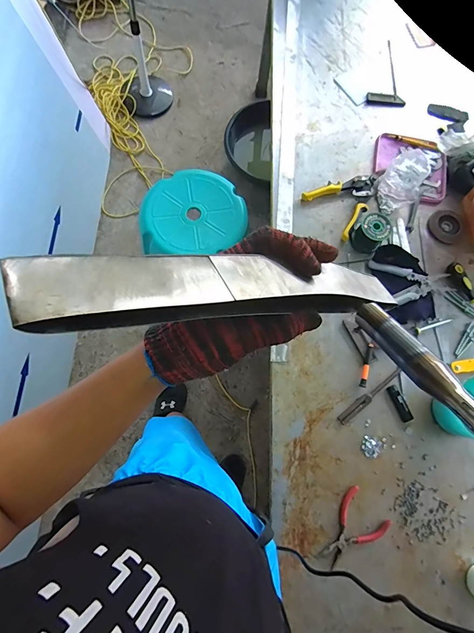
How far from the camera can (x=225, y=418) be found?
1456 mm

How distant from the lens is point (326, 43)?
3.353ft

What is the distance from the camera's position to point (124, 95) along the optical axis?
183.8 centimetres

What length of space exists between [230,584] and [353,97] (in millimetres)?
1135

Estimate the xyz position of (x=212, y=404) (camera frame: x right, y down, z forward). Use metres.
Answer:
(-0.103, 0.372, 1.461)

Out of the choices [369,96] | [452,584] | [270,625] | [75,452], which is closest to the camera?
[75,452]

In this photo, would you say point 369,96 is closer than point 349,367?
No

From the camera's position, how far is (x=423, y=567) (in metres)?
0.678

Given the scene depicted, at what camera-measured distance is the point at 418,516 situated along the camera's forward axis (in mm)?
697

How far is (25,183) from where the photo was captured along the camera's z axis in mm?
1142

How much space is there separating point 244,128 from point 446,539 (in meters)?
1.802

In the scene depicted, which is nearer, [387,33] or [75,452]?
[75,452]

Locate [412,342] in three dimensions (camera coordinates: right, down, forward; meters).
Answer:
(0.130, 0.019, 0.256)

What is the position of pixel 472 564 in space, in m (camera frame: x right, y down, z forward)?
(0.460, 0.485, 0.676)

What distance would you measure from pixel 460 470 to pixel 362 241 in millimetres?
543

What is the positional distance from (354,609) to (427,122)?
1.172 meters

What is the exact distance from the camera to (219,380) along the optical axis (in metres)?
1.479

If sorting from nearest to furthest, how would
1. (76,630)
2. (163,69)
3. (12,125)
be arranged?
(76,630)
(12,125)
(163,69)

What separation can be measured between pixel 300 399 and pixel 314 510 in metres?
0.216

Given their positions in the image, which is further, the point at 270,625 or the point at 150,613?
the point at 270,625

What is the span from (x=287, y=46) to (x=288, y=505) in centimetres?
120.7

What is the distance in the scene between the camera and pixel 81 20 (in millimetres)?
2052

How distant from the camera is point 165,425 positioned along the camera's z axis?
81.4 cm
